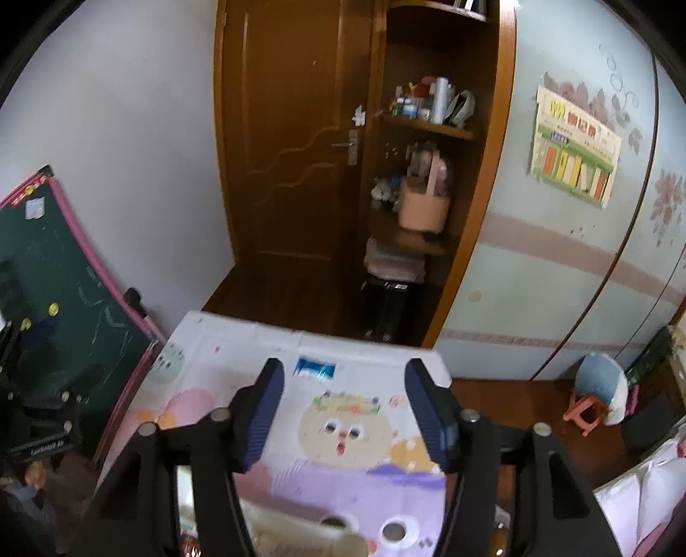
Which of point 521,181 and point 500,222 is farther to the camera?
point 500,222

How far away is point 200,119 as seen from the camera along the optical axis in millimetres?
995

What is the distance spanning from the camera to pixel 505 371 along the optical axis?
3.897 ft

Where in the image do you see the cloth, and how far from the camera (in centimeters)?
(343,433), 43.1 centimeters

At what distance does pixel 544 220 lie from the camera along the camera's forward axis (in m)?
0.655

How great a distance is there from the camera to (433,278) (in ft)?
3.373

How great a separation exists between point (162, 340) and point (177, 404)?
0.392m

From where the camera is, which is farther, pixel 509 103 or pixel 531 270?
pixel 531 270

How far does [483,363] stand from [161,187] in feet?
5.797

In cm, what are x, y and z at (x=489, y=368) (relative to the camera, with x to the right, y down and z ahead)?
(76.3, 38.6, 118.3)

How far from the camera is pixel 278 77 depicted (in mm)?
965

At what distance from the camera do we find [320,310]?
62.50 inches

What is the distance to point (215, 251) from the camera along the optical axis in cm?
149.3

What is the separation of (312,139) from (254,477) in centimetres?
139.8

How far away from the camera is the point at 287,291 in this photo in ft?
5.577

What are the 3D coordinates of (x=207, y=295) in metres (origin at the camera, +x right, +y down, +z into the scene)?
(-0.854, 0.002, 1.483)

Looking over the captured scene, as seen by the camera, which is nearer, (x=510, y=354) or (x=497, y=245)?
(x=497, y=245)

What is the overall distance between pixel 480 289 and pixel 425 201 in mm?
382
